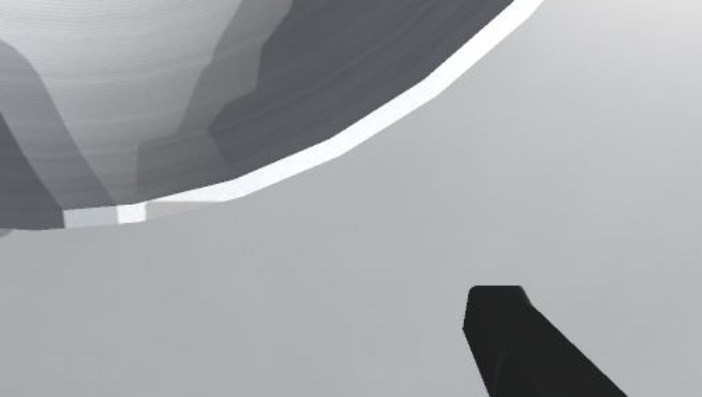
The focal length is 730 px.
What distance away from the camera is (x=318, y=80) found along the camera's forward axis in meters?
0.111

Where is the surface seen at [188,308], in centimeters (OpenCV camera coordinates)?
(-4.3, 2.9, 19.2)

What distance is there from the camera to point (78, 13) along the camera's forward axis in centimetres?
12.7

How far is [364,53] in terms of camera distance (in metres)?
0.110

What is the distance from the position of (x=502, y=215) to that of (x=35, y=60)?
0.117m

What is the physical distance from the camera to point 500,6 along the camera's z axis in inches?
3.77

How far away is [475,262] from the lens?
7.64 inches

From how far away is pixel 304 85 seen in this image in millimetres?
112

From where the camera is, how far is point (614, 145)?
18.1 cm

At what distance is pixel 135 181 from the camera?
10.7cm

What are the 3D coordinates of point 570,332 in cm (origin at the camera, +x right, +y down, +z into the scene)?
(5.8, 3.5, 20.9)

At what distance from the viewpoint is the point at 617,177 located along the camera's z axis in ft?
0.610

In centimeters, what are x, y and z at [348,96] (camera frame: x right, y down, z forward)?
(0.0, -1.5, 10.5)
